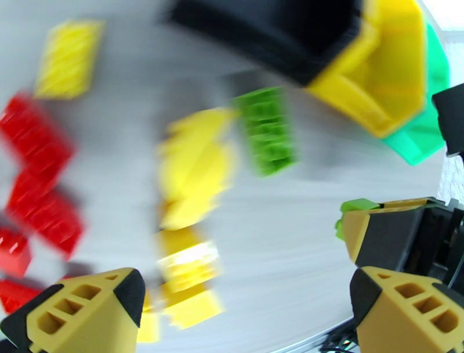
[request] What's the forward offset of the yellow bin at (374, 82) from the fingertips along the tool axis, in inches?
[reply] 8.0
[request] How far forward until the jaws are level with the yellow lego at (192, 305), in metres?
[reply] 0.042
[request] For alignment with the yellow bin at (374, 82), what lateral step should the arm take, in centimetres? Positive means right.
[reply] 15.8
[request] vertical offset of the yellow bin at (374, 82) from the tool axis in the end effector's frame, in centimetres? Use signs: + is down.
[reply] -6.6
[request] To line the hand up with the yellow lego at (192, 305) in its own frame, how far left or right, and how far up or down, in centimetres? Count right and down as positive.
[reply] [-4.0, 8.5]
